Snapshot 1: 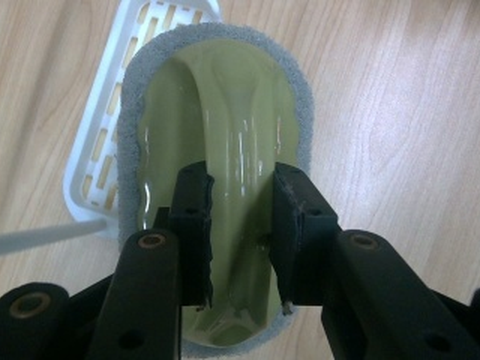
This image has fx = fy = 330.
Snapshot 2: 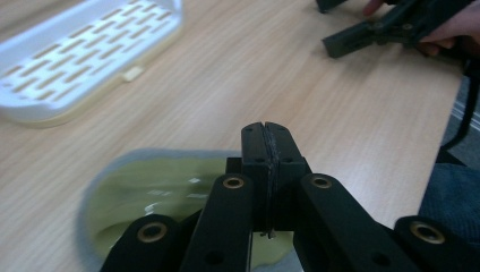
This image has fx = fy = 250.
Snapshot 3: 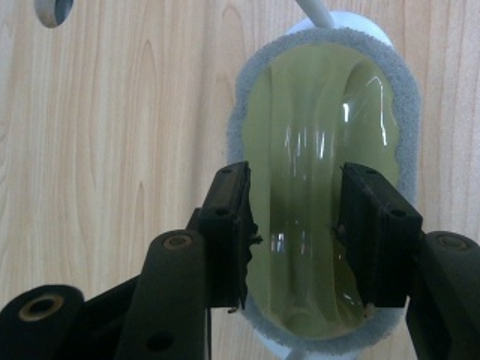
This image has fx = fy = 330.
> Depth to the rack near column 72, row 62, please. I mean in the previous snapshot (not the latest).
192 millimeters
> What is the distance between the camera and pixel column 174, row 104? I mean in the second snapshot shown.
199 millimeters
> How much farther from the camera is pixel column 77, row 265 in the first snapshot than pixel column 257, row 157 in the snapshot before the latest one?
128 millimeters
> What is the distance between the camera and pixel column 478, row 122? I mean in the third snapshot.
139 millimeters
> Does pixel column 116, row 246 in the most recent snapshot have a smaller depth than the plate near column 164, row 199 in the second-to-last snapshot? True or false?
false
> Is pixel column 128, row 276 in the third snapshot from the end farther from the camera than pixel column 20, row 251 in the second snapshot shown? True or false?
false
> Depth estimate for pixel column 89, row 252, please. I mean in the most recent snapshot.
265 millimeters
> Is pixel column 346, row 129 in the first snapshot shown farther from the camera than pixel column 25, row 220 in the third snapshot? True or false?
false
